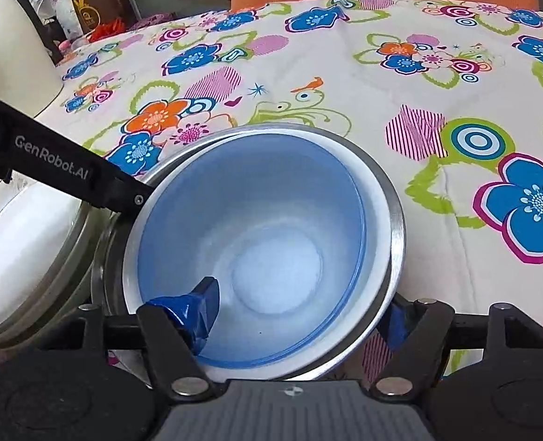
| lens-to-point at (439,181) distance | 19.7 cm. |
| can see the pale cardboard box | No. |
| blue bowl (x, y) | (263,241) |
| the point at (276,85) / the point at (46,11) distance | 229.3 cm. |
